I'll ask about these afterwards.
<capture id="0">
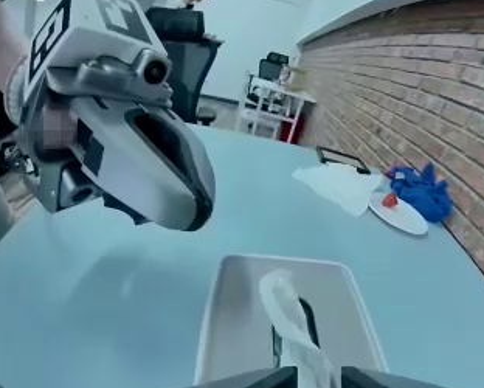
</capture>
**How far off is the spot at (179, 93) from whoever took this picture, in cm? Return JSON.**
{"value_cm": 121.2}

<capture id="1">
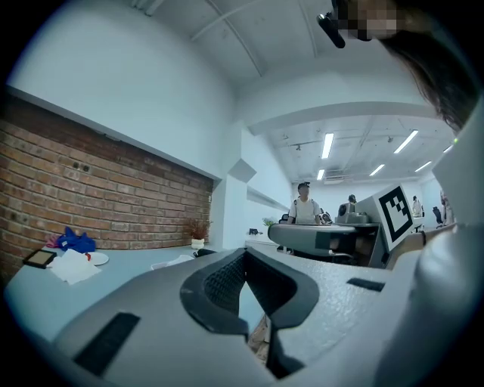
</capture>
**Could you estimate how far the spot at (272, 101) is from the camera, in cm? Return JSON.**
{"value_cm": 119.2}

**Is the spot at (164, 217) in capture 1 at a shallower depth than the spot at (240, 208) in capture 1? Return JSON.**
{"value": true}

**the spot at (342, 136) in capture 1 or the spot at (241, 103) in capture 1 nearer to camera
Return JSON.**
{"value": "spot at (241, 103) in capture 1"}

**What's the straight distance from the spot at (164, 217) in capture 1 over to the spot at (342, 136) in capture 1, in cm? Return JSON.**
{"value_cm": 418.6}

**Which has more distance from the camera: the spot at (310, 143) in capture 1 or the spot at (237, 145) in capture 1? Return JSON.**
{"value": "spot at (310, 143) in capture 1"}

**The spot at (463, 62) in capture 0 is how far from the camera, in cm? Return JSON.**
{"value_cm": 47.9}

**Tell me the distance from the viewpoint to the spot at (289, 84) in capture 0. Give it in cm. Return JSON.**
{"value_cm": 225.7}

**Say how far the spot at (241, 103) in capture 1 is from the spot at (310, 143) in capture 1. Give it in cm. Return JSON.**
{"value_cm": 250.4}

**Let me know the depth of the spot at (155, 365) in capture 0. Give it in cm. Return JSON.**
{"value_cm": 16.5}

